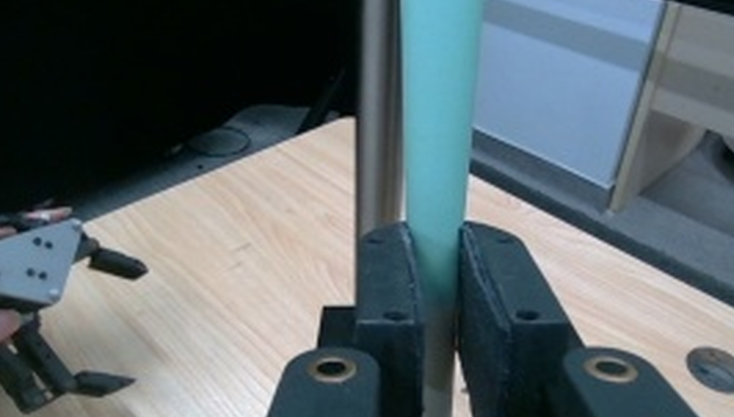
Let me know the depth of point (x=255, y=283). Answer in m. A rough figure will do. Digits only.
0.56
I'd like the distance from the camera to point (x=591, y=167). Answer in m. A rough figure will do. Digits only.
1.59
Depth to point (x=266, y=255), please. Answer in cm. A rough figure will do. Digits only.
59
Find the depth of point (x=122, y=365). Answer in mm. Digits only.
479
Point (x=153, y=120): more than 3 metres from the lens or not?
No.
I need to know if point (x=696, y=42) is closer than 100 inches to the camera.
Yes.
